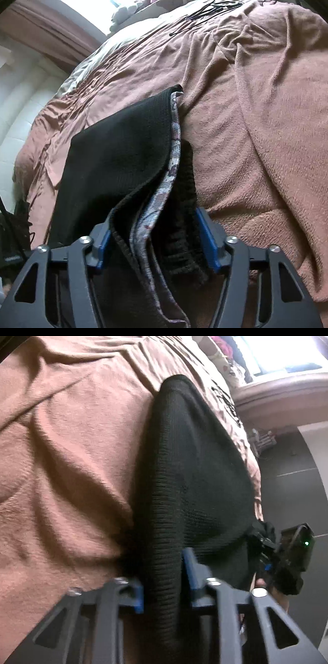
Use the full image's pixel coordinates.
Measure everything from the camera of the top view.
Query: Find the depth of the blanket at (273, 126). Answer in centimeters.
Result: The camera is 12.7cm from the blanket at (273, 126).
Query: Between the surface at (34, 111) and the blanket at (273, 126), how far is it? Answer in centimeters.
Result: 163.4cm or so.
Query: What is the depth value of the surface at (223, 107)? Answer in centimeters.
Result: About 17.3cm from the camera.
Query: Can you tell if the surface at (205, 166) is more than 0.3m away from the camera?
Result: no
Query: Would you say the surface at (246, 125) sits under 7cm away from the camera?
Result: no
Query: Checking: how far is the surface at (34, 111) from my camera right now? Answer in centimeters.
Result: Around 104.0cm.
